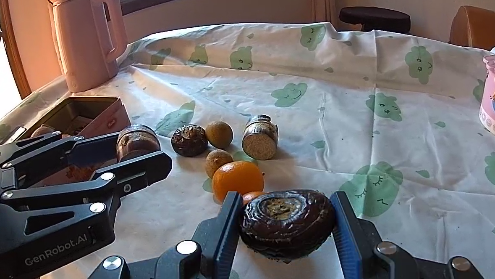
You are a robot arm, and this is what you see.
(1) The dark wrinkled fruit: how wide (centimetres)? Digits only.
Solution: 3.8
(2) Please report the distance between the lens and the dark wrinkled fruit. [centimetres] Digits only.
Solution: 9.5
